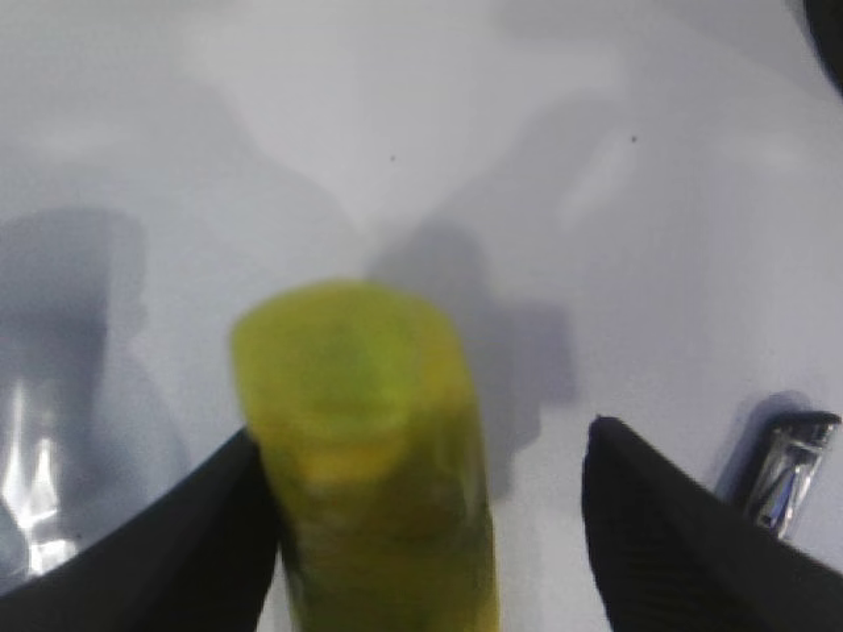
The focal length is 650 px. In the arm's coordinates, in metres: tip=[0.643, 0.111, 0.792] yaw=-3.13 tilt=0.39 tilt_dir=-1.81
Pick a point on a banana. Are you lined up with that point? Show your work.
Banana: at (369, 448)
Where the gripper would land: (434, 464)
Gap right in the picture ≈ -0.012 m
Gap up in the picture ≈ 0.007 m
Picture right, in the arm's axes = (cos(yaw), sin(yaw)) = (cos(-3.13), sin(-3.13)) = (-1.000, -0.012)
Picture up, in the arm's axes = (-sin(yaw), cos(yaw)) = (0.012, -1.000)
Move = gap right · picture right + gap up · picture up = -0.012 · (-1.000, -0.012) + 0.007 · (0.012, -1.000) = (0.012, -0.007) m
Target = tip + move = (0.643, 0.111) + (0.012, -0.007) = (0.655, 0.104) m
Distance to move = √(0.012² + (-0.007)²) = 0.014 m
Lined up (within 0.02 m)? 0.014 < 0.02, so yes
